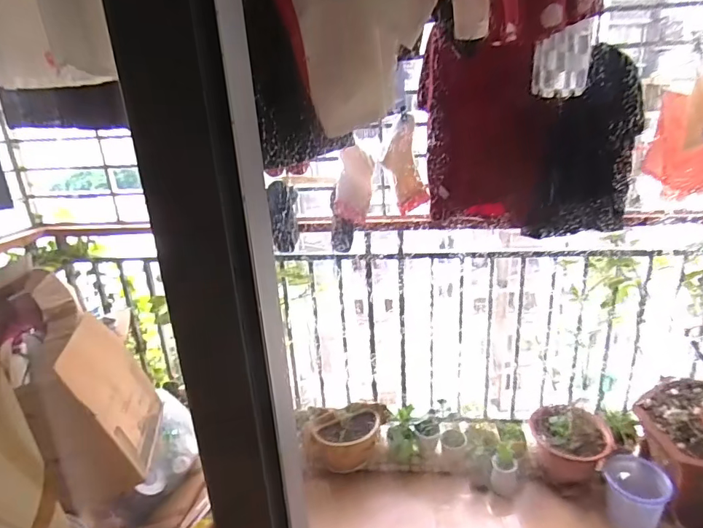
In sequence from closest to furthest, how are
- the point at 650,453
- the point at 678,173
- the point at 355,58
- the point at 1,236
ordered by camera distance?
the point at 355,58 → the point at 678,173 → the point at 650,453 → the point at 1,236

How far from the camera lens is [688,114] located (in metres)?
1.342

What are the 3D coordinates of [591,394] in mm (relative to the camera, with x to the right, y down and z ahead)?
(1042, 566, 1913)

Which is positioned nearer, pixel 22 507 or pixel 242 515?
pixel 22 507

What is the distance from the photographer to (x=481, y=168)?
1.636 meters

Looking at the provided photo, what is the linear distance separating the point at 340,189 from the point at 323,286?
590 mm

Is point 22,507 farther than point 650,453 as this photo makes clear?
No

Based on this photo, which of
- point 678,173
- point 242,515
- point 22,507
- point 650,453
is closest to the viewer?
point 22,507

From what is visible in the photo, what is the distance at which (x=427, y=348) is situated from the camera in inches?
81.07

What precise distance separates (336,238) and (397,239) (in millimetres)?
262

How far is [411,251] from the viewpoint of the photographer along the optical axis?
6.266 ft

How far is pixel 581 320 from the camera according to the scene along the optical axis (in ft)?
6.065

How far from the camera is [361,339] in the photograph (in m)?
2.050

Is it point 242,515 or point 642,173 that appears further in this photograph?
point 642,173

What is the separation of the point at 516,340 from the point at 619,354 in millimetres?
430

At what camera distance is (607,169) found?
161.9 centimetres

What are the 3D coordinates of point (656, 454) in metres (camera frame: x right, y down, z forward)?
(1.156, 0.722, 1.657)

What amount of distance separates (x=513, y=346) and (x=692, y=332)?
75.3 centimetres

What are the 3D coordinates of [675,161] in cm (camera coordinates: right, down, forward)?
(109.8, -34.7, 147.5)

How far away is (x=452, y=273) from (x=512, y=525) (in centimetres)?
103.1

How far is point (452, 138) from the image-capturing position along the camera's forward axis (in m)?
1.620

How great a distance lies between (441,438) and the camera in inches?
80.48

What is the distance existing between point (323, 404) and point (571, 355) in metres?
1.145
